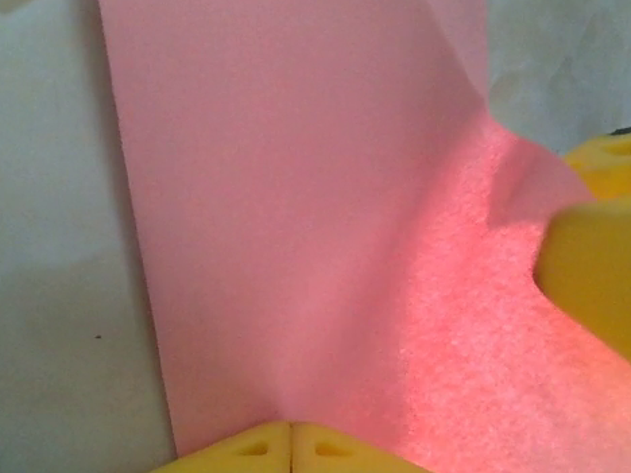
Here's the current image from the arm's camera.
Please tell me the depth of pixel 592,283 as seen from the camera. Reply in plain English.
Seen from the camera, pixel 592,283 lies at a depth of 8.8cm.
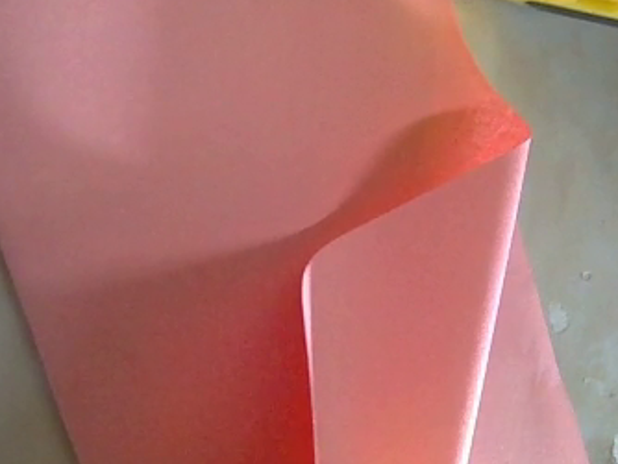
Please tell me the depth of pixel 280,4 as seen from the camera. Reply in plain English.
Seen from the camera, pixel 280,4 lies at a depth of 11.0cm.
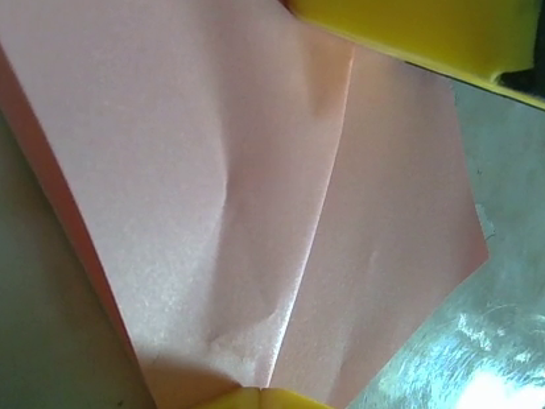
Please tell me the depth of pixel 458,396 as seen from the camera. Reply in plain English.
Seen from the camera, pixel 458,396 lies at a depth of 15.7cm.
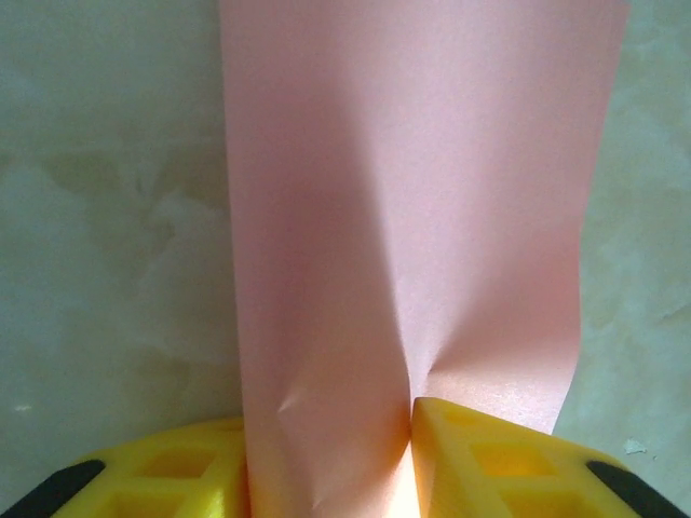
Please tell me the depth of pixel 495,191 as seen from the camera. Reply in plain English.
Seen from the camera, pixel 495,191 lies at a depth of 8.9cm.
